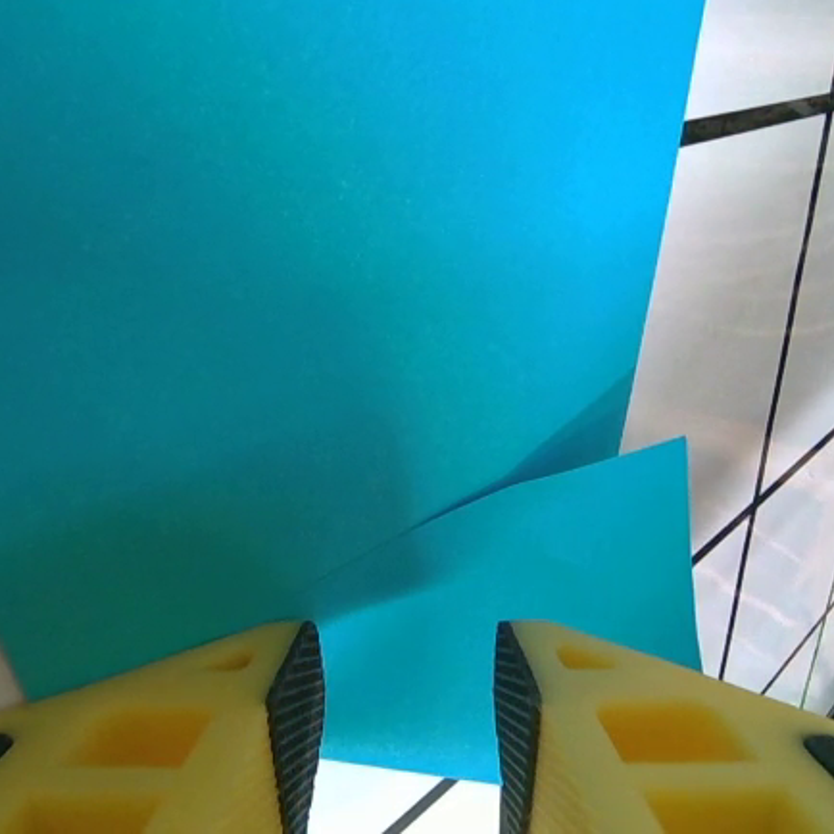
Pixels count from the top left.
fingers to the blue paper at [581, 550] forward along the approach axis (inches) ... 0.9
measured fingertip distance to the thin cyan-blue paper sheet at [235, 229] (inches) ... 2.2
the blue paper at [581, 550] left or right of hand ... right
